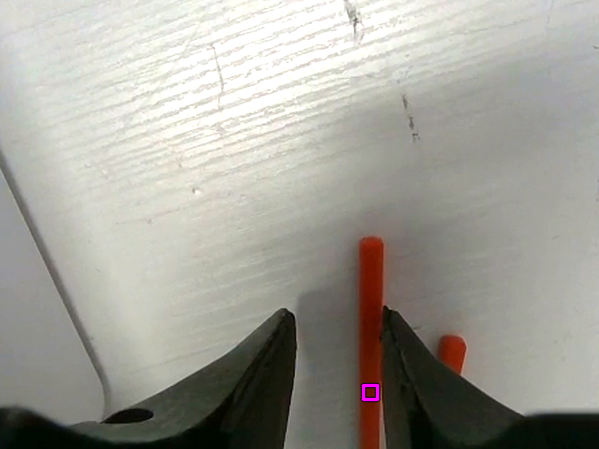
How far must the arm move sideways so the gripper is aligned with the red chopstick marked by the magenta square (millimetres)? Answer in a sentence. The left-right offset of the red chopstick marked by the magenta square with respect to the end effector is 10 mm to the right.
